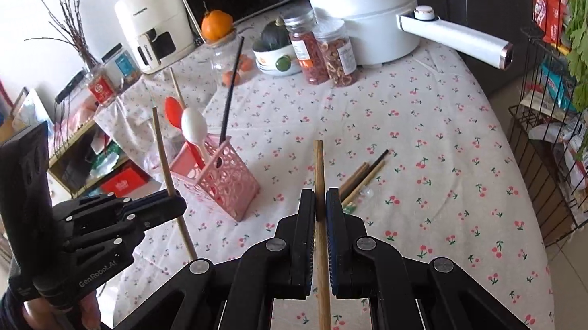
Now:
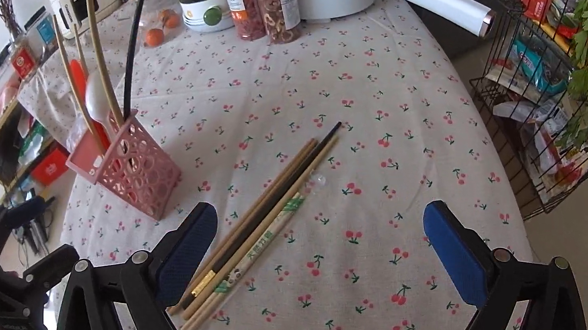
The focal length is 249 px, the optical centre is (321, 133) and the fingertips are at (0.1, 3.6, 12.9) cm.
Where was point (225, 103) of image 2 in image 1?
[297, 135]
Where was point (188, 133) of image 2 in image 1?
[266, 158]
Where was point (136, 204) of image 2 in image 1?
[223, 207]
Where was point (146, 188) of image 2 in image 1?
[232, 195]
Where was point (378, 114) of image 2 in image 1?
[418, 143]
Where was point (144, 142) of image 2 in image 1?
[233, 161]
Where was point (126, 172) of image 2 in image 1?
[218, 182]
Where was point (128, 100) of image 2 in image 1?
[224, 128]
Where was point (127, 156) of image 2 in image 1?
[220, 170]
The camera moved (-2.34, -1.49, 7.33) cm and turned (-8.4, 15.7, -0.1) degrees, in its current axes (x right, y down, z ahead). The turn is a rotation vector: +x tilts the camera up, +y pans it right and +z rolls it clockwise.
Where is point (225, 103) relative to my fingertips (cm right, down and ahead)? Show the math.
In image 1: (297, 135)
Lens distortion: small
Without the rotation = (297, 135) rotated by (8.4, -15.7, 0.1) degrees = (224, 97)
Disparity in y = 97 - 103 = -6 px, too small to triangulate
Estimated depth ≈ 30.2 cm
Right of the camera ≈ -12.4 cm
Down from the camera ≈ -3.8 cm
From the fingertips = (right, down, depth) - fingertips = (-12.4, -3.8, 30.2) - (0.1, 3.6, 12.9) = (-12.5, -7.4, 17.3) cm
Between the fingers? no
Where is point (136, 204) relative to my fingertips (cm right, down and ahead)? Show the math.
In image 1: (223, 207)
Lens distortion: too large to triangulate
Estimated depth ≈ 17.8 cm
Right of the camera ≈ -17.5 cm
Down from the camera ≈ 6.7 cm
From the fingertips = (right, down, depth) - fingertips = (-17.5, 6.7, 17.8) - (0.1, 3.6, 12.9) = (-17.6, 3.1, 4.9) cm
Between the fingers? no
